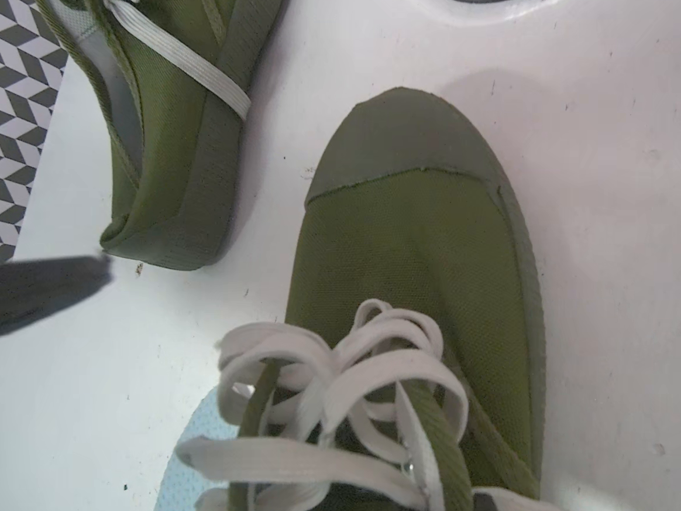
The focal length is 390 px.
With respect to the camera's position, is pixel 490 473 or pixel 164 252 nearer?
pixel 490 473

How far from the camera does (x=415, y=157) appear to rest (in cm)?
15.1

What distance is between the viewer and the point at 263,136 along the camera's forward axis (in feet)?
0.856

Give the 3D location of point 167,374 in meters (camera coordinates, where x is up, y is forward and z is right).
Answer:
(-0.074, 0.273, -0.109)

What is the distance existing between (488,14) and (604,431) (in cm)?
16.7

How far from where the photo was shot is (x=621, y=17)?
139 millimetres

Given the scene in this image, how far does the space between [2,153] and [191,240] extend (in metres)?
0.475

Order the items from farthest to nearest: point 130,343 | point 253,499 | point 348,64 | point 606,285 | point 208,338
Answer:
point 130,343 → point 208,338 → point 348,64 → point 606,285 → point 253,499

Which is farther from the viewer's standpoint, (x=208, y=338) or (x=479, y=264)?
(x=208, y=338)

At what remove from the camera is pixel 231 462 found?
0.293ft

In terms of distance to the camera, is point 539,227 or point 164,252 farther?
point 164,252

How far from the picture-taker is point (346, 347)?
0.361ft

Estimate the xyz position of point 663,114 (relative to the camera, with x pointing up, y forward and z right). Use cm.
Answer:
(4.5, 12.2, 11.1)

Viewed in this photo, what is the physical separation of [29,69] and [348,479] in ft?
2.225

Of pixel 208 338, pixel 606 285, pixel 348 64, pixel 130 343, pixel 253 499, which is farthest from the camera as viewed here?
pixel 130 343

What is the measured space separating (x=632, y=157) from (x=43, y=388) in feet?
1.568

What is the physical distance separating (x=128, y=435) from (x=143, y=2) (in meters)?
0.250

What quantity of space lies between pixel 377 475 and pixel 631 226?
0.366 feet

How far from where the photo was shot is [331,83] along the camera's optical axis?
9.14 inches

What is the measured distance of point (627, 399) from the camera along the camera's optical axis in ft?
0.360

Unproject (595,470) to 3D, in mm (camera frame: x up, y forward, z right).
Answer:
(-65, 111, 82)

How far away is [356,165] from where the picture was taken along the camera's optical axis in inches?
6.47

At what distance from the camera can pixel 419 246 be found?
13.8 centimetres
